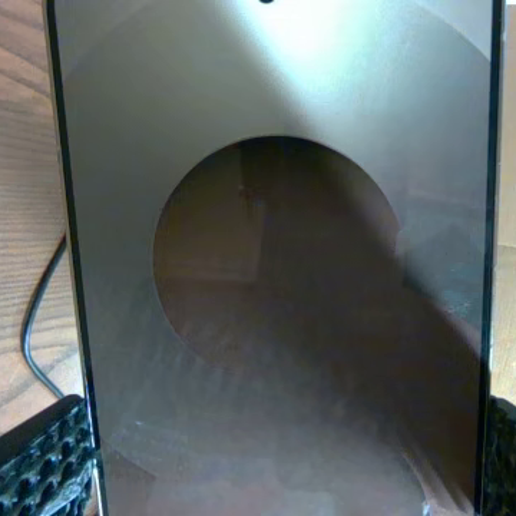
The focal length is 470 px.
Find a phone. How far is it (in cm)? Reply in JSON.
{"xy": [278, 122], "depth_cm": 7.8}
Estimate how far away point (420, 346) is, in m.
0.083
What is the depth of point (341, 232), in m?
0.080
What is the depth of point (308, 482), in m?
0.090
